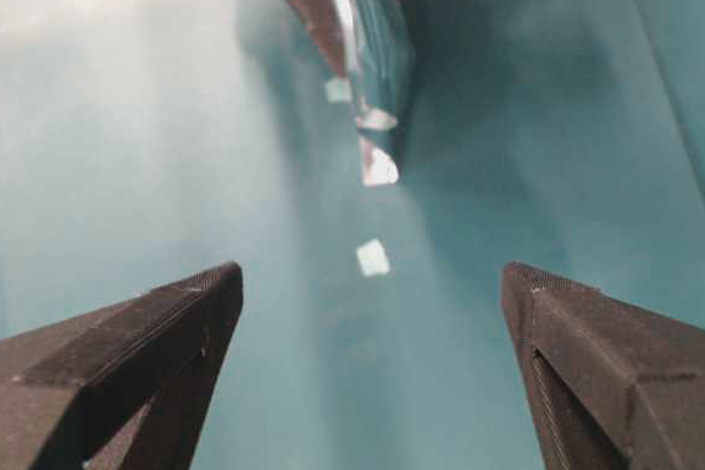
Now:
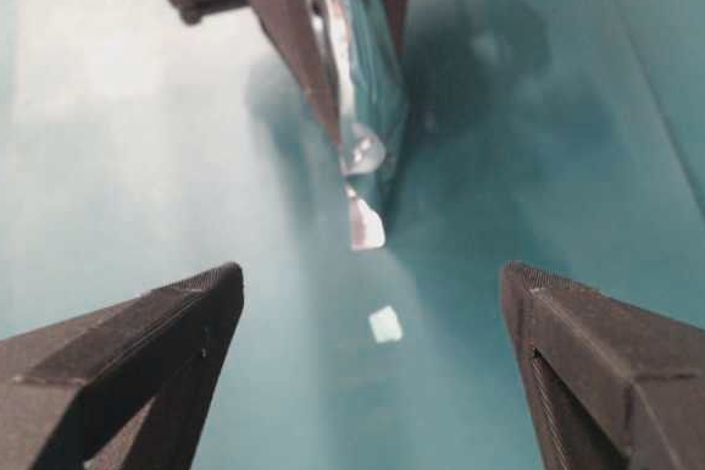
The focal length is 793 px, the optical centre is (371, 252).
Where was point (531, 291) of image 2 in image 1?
on the gripper
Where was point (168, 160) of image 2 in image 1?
[152, 86]
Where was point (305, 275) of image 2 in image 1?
[295, 211]
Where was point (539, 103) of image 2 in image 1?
[536, 36]
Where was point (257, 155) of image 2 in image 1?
[245, 83]
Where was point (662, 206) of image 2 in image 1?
[656, 149]
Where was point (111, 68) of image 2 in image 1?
out of view
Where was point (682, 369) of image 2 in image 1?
on the gripper
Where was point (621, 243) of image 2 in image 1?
[613, 186]
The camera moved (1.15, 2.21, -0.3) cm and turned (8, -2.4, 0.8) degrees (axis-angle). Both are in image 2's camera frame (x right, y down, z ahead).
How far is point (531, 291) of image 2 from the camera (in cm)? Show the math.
In image 1: it moves with the camera, so can't triangulate
Depth by eye ~ 12.9 cm
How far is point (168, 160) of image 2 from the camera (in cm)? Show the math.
In image 1: (152, 86)
Lens distortion: small
Without the rotation = (152, 86) rotated by (-8, 2.4, -0.8) degrees = (190, 203)
Disparity in y = 203 - 160 = 43 px
Pixels from centre = 203 - 252 = -49 px
Depth = (focal length * move down - pixels from centre * move ahead) / disparity = (793 * 2.21 - (-49) * (-0.3)) / 43 = (1752.53 - 14.7) / 43 = 1737.83 / 43 = 40.4 cm
